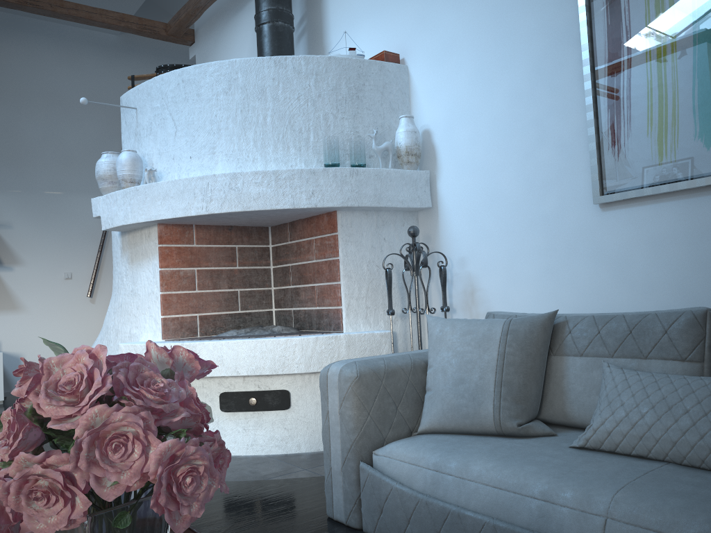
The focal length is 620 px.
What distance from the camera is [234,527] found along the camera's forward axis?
2.37 metres

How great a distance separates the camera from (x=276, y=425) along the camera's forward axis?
11.5 ft

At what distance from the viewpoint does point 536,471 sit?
1771mm

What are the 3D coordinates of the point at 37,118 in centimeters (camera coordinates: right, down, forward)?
(-361, -168, 698)

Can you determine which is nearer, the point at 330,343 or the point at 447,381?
the point at 447,381

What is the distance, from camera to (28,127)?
22.7 ft

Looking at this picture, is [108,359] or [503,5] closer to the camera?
[108,359]

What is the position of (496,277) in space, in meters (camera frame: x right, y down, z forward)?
(0.77, 0.06, 3.36)

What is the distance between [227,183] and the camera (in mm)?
3456

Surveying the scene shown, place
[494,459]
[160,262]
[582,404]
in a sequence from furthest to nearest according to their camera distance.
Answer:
1. [160,262]
2. [582,404]
3. [494,459]

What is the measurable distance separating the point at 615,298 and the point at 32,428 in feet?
8.87

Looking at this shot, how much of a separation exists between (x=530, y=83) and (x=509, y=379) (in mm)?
1700

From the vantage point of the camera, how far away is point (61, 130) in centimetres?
712

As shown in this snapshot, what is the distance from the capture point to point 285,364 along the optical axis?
3.40 m

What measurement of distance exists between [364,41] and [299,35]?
0.88 m

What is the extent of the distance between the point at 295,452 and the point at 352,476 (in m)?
1.28

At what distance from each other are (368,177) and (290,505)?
182cm

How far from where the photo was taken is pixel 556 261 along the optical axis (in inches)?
120

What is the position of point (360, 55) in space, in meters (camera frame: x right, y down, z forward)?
(0.03, -1.32, 3.85)

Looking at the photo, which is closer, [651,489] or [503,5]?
[651,489]

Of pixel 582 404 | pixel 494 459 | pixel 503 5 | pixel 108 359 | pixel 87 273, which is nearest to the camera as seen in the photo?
pixel 108 359

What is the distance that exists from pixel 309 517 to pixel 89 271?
5665 mm

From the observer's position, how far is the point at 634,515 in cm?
148
